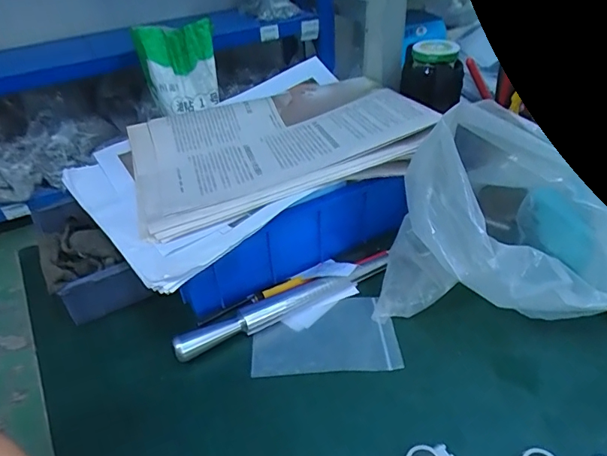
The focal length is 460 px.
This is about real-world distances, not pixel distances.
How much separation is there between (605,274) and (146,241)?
1.173 feet

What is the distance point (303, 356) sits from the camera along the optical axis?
0.390 m

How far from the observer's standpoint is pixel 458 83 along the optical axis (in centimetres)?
48.7

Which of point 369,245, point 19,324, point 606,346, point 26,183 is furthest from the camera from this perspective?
point 26,183

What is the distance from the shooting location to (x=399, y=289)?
1.399 feet

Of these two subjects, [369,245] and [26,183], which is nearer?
[369,245]

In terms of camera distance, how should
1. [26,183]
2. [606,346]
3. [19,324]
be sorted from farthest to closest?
[26,183]
[19,324]
[606,346]

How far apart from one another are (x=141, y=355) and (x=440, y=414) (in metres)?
0.252

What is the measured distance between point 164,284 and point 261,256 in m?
0.105

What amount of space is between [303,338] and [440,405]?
0.410 feet

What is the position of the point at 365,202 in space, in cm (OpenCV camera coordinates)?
(6.1, -2.5, 44.9)

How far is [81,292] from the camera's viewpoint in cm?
40.6

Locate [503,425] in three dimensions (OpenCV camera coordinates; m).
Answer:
(0.146, 0.144, 0.334)

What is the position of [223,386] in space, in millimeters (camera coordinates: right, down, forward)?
(-63, 125, 363)

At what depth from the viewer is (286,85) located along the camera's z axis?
1.817ft

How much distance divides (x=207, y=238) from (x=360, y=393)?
17.3 centimetres

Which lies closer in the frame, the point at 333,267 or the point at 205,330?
the point at 205,330

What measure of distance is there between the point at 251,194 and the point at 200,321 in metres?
0.124

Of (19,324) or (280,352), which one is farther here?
(19,324)

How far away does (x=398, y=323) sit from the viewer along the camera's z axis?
406 millimetres

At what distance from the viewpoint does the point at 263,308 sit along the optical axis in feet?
1.336

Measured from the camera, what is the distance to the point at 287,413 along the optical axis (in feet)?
1.127

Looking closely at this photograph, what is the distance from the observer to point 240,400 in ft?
1.155
